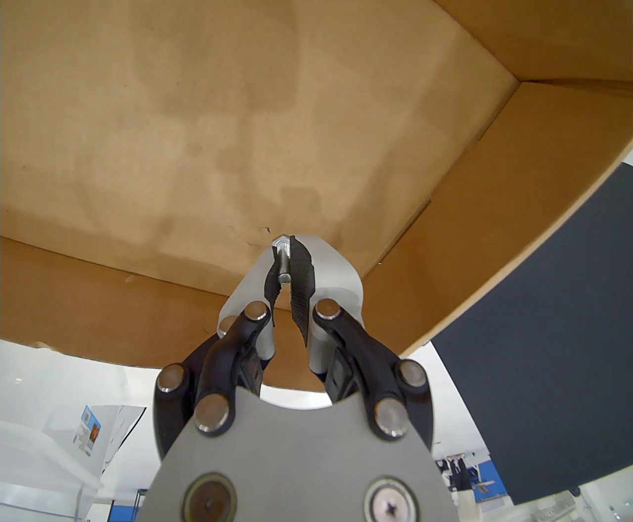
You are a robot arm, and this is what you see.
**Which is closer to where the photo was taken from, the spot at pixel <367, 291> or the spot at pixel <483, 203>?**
Going with the spot at pixel <483, 203>.

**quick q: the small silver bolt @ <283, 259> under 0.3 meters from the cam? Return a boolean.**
true

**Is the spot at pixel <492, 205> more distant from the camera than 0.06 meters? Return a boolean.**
true

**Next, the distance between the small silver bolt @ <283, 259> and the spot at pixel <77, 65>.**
Looks like 0.123 meters.

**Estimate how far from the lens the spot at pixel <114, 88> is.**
The depth is 0.100 meters.

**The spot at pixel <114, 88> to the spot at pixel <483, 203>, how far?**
That's roughly 0.179 meters.

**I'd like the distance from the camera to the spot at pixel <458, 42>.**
I'd say 0.097 meters.

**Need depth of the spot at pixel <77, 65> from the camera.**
0.093 meters, roughly.

